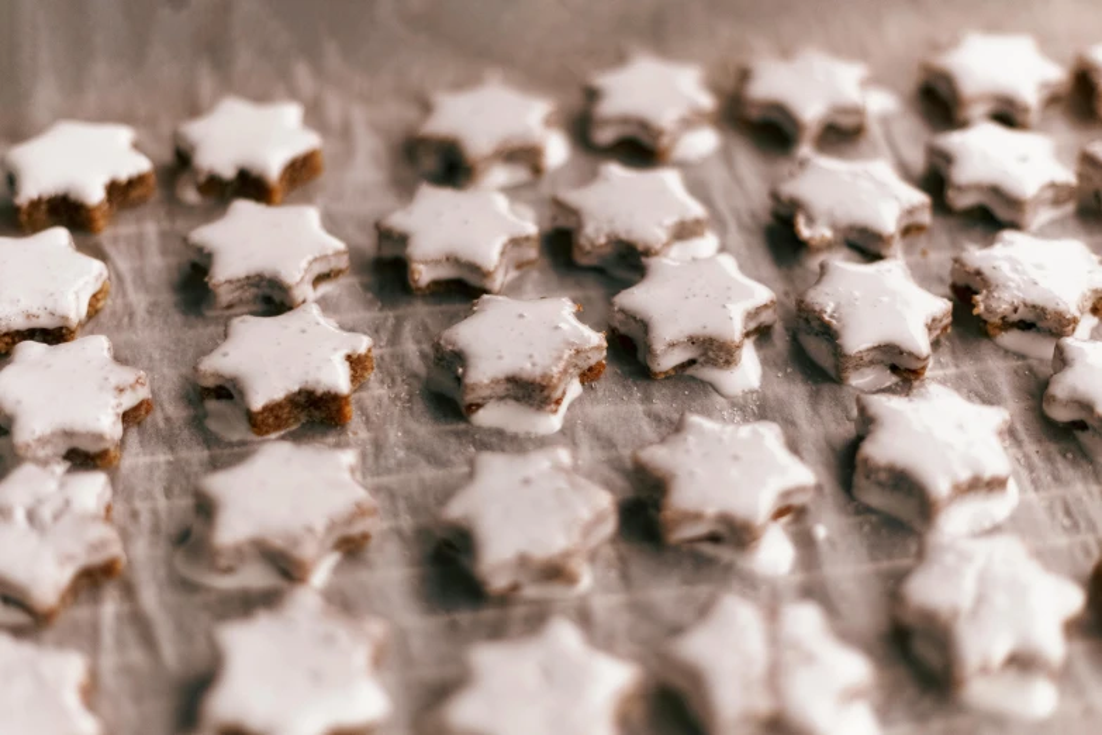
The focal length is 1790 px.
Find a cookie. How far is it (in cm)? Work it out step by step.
Pixel: (279, 518)
Edge pixels: (176, 558), (362, 486)
Size in pixels = √((362 − 176)² + (558 − 486)²) = 199 px
Real size ≈ 4.7 cm
Distance = focal length × real size / size in pixels = 1790 × 4.7 / 199 = 42.3 cm
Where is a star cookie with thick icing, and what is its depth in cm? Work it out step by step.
Pixel: (283, 373)
Edge pixels: (203, 394), (370, 349)
Size in pixels = √((370 − 203)² + (394 − 349)²) = 173 px
Real size ≈ 4.4 cm
Distance = focal length × real size / size in pixels = 1790 × 4.4 / 173 = 45.5 cm
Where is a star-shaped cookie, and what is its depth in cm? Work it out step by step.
Pixel: (990, 623)
Edge pixels: (928, 544), (1056, 704)
Size in pixels = √((1056 − 928)² + (704 − 544)²) = 205 px
Real size ≈ 4.6 cm
Distance = focal length × real size / size in pixels = 1790 × 4.6 / 205 = 40.2 cm
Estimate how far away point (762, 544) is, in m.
0.429
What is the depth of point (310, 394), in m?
0.446
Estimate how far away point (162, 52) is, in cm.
54.9
